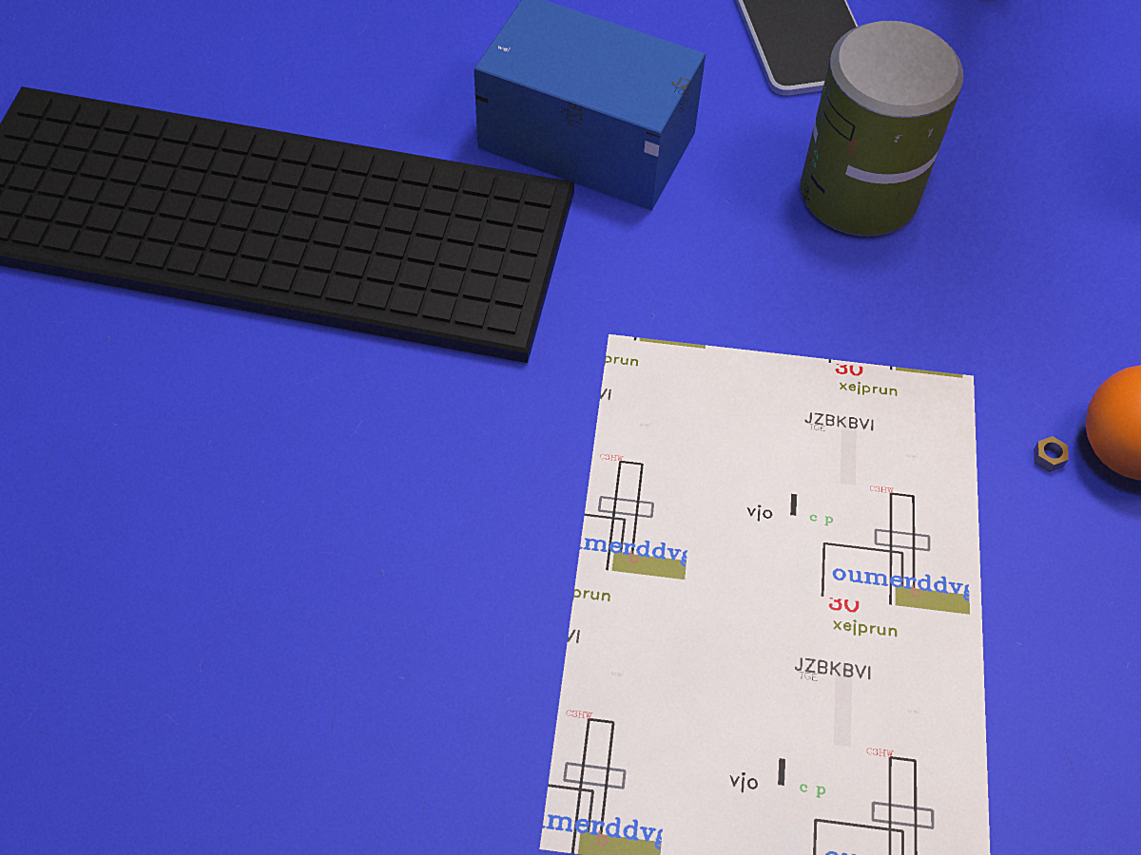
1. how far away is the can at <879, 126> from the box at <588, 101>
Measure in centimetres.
16.7
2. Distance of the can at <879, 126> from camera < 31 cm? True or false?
False.
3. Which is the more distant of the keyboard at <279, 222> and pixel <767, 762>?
keyboard at <279, 222>
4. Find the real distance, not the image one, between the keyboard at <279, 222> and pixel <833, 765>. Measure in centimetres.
43.9
